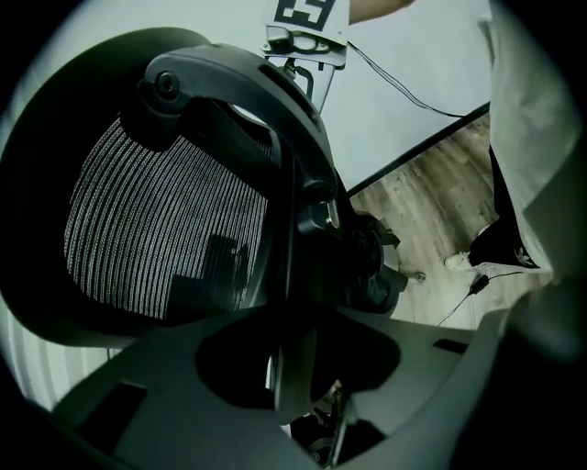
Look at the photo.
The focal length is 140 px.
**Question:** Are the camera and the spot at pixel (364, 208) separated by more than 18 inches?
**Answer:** yep

